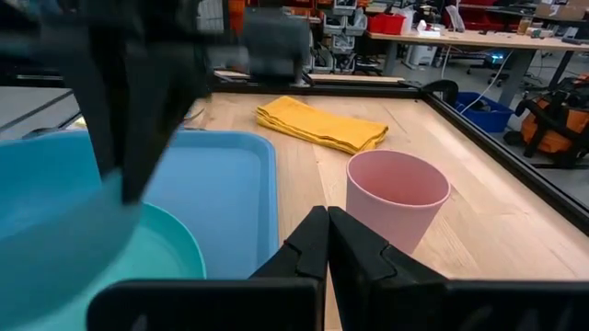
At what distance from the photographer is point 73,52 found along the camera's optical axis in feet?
0.441

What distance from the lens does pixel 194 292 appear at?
0.112ft

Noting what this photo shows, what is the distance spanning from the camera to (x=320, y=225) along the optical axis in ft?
0.277

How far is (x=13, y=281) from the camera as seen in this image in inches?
4.34

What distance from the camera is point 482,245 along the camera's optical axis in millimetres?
324

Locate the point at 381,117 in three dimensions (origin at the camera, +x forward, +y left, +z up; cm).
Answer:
(62.1, -17.9, 10.6)

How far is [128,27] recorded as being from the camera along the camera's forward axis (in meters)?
0.132

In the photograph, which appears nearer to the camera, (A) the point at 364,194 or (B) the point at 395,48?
(A) the point at 364,194

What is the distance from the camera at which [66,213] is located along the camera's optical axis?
0.392 feet

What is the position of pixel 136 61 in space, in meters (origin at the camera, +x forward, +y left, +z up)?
(0.136, 0.073, 0.049)

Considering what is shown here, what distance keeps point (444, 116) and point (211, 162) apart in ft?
1.639

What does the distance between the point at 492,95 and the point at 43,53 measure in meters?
3.673

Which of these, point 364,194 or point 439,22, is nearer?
point 364,194

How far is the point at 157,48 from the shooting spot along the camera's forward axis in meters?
0.136

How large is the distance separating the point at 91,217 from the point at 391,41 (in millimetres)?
2615

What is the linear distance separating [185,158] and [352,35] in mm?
1978

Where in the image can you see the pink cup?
(396,197)

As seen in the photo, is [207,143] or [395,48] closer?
[207,143]
